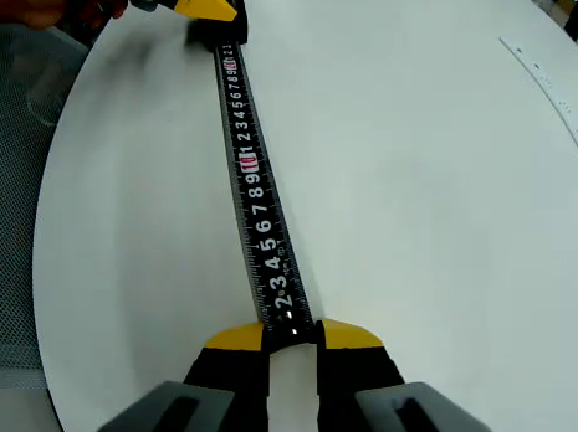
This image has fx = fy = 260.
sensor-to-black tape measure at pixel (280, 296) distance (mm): 113
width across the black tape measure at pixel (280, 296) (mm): 23
